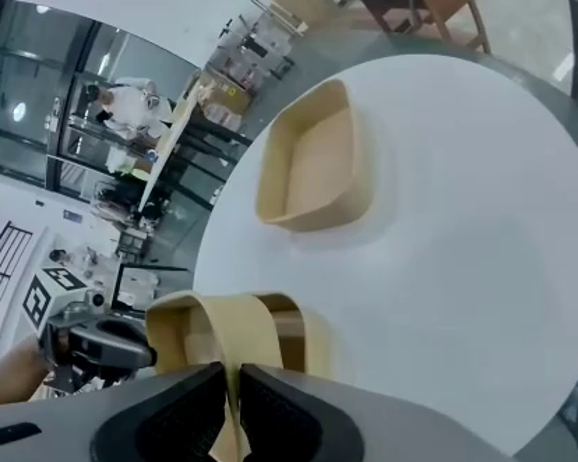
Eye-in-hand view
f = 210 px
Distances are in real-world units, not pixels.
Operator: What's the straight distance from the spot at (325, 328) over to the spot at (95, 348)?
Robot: 243 mm.
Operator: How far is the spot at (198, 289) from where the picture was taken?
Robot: 339 mm.
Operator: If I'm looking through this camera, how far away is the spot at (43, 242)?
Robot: 2530 mm.
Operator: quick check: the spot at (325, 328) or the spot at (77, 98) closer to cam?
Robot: The spot at (325, 328).
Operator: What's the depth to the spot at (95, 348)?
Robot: 143 mm.
